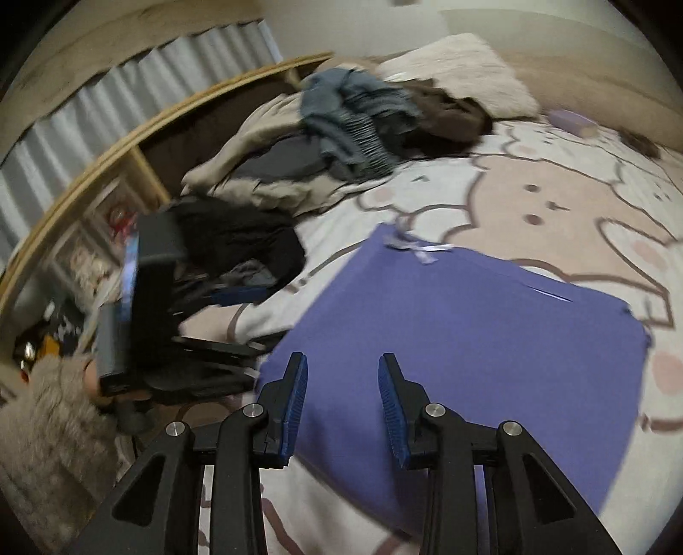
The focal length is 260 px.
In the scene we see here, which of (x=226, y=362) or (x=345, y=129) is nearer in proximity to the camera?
(x=226, y=362)

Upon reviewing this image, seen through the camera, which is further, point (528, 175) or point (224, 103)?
point (224, 103)

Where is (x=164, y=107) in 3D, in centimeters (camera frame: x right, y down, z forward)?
(-68.6, -70.8, 63.2)

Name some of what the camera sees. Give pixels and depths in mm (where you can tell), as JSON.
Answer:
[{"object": "wooden shelf", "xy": [115, 162]}, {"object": "furry sleeve", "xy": [51, 419]}, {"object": "small white tag", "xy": [421, 250], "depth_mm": 235}, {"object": "pillow", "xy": [461, 72]}, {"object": "purple cloth", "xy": [469, 333], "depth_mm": 171}]

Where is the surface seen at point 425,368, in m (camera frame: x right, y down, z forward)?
(0.054, 0.050, 0.166)

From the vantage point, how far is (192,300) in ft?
0.712

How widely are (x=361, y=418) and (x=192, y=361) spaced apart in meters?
0.127

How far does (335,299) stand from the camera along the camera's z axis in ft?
0.717

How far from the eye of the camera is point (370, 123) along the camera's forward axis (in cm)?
39.4

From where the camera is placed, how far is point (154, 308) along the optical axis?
0.119 meters

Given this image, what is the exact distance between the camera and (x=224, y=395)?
16.7 centimetres

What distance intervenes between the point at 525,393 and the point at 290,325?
22.3 cm

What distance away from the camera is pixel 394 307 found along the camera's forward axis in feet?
0.671

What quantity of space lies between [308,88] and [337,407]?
1.756 ft

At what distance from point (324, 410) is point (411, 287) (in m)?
0.118

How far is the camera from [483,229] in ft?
0.899

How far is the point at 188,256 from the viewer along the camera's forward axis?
14.14 inches

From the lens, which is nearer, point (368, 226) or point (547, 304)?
point (547, 304)
